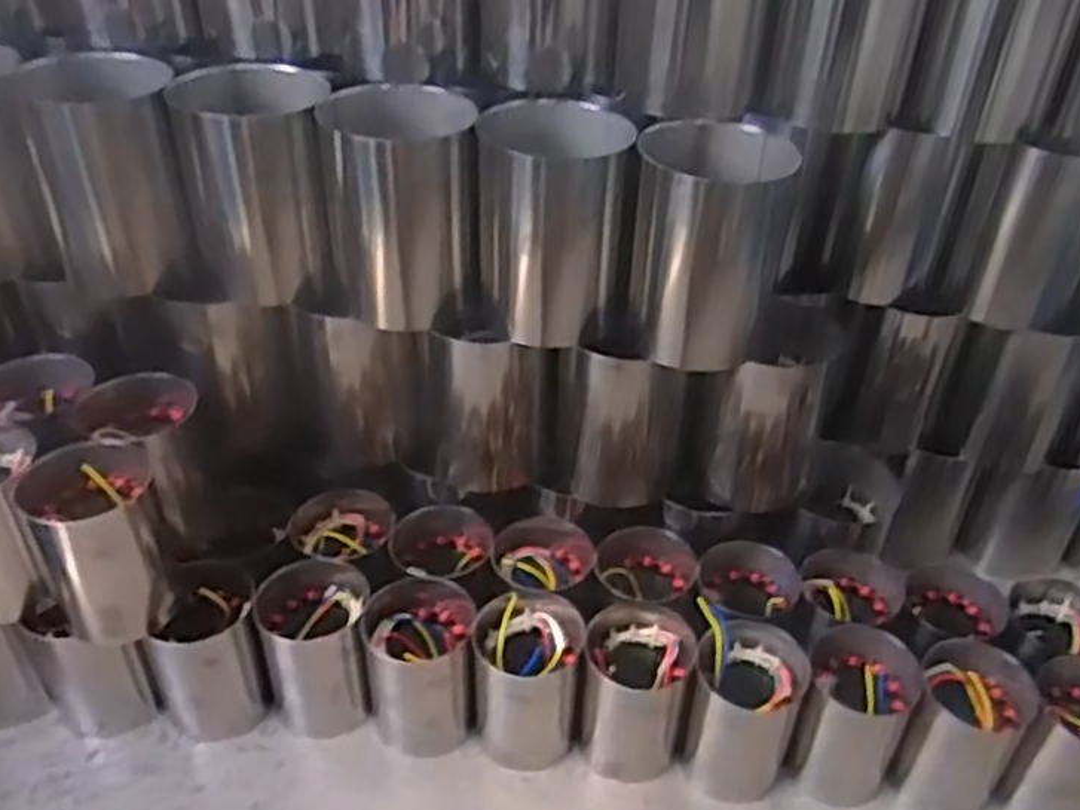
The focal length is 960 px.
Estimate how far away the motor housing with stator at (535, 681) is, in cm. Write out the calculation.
Opposite edges: (528, 591), (528, 770)
Real span ≈ 15.4 cm
Span in pixels = 770 - 591 = 179 px
Distance = focal length · real span / span in pixels = 960 · 15.4 / 179 = 82.6 cm
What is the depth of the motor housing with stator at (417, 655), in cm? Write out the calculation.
Opposite edges: (420, 577), (411, 755)
Real span ≈ 15.4 cm
Span in pixels = √((420 - 411)² + (755 - 577)²) = 178 px
Distance = focal length · real span / span in pixels = 960 · 15.4 / 178 = 83.1 cm
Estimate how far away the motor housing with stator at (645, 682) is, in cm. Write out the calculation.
Opposite edges: (644, 604), (632, 782)
Real span ≈ 15.3 cm
Span in pixels = √((644 - 632)² + (782 - 604)²) = 178 px
Distance = focal length · real span / span in pixels = 960 · 15.3 / 178 = 82.5 cm
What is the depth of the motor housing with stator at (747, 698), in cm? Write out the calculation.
Opposite edges: (758, 621), (732, 802)
Real span ≈ 15.4 cm
Span in pixels = √((758 - 732)² + (802 - 621)²) = 183 px
Distance = focal length · real span / span in pixels = 960 · 15.4 / 183 = 80.8 cm
